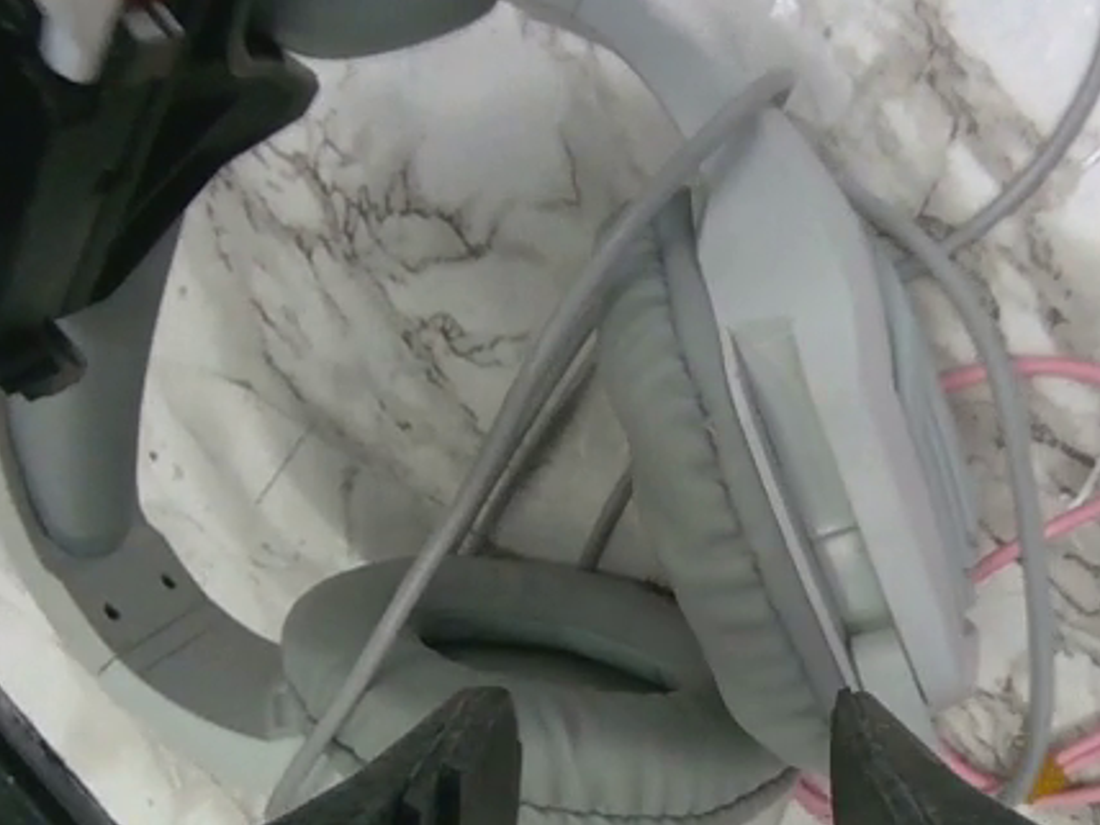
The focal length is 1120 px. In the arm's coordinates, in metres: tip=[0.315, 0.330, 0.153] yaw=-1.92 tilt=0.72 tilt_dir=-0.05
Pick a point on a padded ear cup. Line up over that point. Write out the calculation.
Padded ear cup: pixel (708, 523)
Spot straight below the gripper: (759, 625)
Offset right in the picture: about -0.009 m
Offset up in the picture: about 0.018 m
Picture right, in the arm's axes = (cos(yaw), sin(yaw)) = (cos(-1.92), sin(-1.92)) = (-0.342, -0.940)
Picture up, in the arm's axes = (-sin(yaw), cos(yaw)) = (0.940, -0.342)
Move = offset right * picture right + offset up * picture up = -0.009 * (-0.342, -0.940) + 0.018 * (0.940, -0.342) = (0.020, 0.002) m
New position = tip + move = (0.315, 0.330) + (0.020, 0.002) = (0.335, 0.332) m
Distance to move = sqrt(0.020^2 + 0.002^2) = 0.02010 m
Already lined up (within 0.02 m)? 0.02010 >= 0.02, so no
